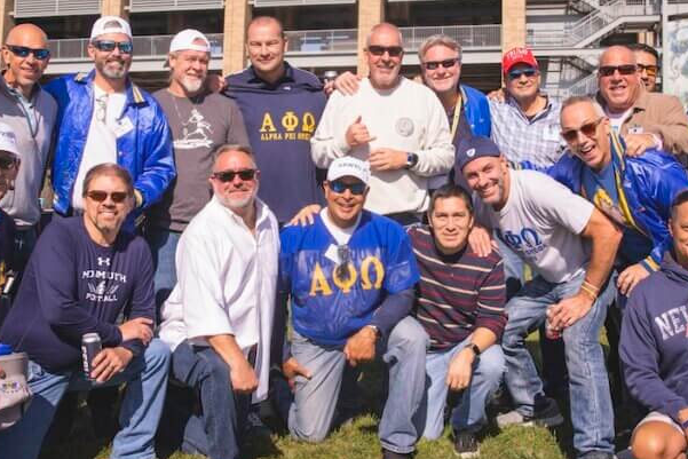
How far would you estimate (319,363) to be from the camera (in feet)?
17.6

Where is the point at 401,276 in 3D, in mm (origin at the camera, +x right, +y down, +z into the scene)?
(372, 303, 5232)

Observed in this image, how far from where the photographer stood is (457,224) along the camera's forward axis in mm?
5108

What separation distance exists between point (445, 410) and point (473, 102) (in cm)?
231

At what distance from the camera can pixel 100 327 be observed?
174 inches

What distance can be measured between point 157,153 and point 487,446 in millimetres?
2960

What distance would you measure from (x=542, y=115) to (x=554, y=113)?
0.14 metres

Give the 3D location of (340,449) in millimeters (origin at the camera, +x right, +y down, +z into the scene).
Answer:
(-25, 1407, 5222)

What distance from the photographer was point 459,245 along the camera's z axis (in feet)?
17.1

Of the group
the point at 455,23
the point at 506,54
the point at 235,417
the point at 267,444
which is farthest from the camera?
the point at 455,23

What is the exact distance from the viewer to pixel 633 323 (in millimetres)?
4469

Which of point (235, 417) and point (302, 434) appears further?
point (302, 434)

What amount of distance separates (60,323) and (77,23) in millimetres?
45410

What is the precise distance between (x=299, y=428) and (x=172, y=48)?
2926 mm

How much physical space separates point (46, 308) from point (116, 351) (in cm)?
44

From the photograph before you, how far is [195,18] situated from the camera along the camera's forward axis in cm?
4435

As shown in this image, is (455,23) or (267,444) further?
(455,23)

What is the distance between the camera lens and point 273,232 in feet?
16.7

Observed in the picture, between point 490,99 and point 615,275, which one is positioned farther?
point 490,99

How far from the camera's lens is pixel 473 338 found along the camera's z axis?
517cm

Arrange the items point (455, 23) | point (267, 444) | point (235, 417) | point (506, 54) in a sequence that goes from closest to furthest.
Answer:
point (235, 417)
point (267, 444)
point (506, 54)
point (455, 23)

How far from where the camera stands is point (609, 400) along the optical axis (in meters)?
4.73

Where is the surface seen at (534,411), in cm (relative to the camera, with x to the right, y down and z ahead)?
(134, 128, 578)
